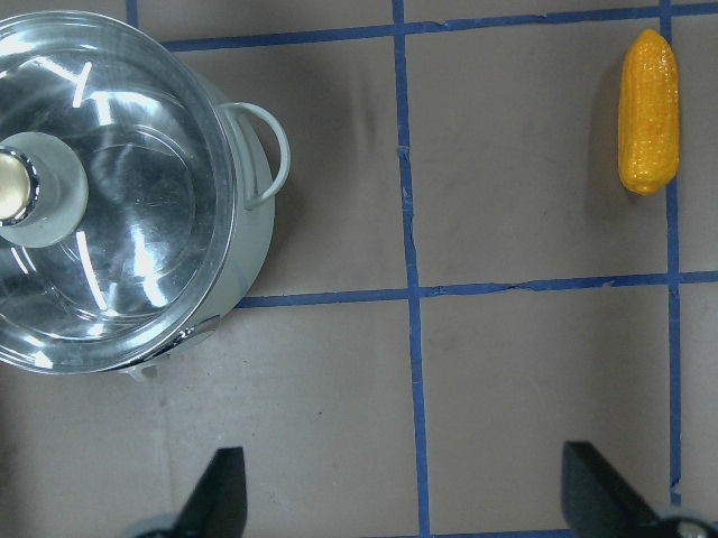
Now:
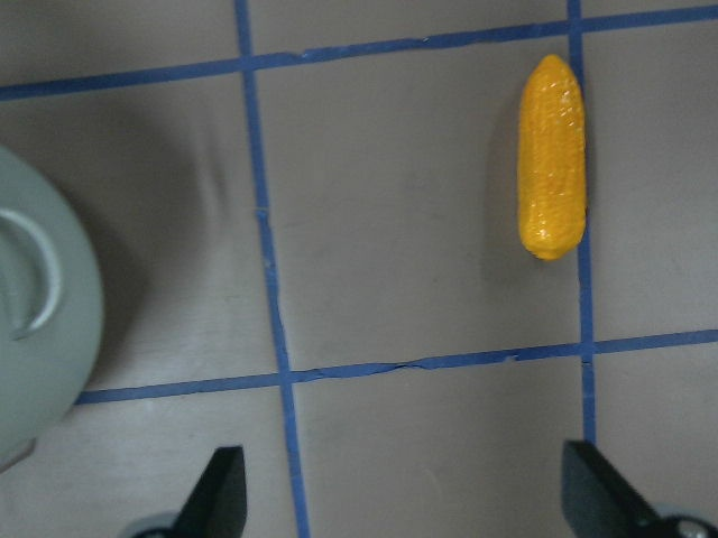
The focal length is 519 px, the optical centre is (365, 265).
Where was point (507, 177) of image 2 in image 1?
[608, 129]
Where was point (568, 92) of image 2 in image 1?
[664, 55]
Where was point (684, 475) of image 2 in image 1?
out of view
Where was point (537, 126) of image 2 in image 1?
[639, 82]
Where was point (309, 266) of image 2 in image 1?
[439, 197]
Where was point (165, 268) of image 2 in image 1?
[320, 194]
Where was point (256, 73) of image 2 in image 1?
[405, 37]
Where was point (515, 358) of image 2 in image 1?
[611, 284]
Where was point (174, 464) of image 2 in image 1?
[311, 366]
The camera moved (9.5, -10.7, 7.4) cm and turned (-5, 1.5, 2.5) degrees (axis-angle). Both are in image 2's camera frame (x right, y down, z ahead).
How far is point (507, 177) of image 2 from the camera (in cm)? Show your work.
In image 1: (608, 129)
Lens distortion: small
Corrected for the turn = (608, 129) rotated by (5, -1.5, -2.5) degrees = (591, 71)
Shift in y = 71 − 177 = -106 px
Pixels from centre = 71 − 265 = -194 px
Depth = (focal length × move down − pixels from centre × move ahead) / shift = (519 × (-10.7) − (-194) × 7.4) / (-106) = (-5553.3 − (-1435.6)) / (-106) = -4117.7 / (-106) = 38.8 cm
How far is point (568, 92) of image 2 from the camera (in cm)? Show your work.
In image 1: (664, 55)
Lens distortion: small
Corrected for the turn = (664, 55) rotated by (5, -1.5, -2.5) degrees = (647, -9)
Shift in y = -9 − 92 = -101 px
Pixels from centre = -9 − 265 = -274 px
Depth = (focal length × move down − pixels from centre × move ahead) / shift = (519 × (-10.7) − (-274) × 7.4) / (-101) = (-5553.3 − (-2027.6)) / (-101) = -3525.7 / (-101) = 34.9 cm
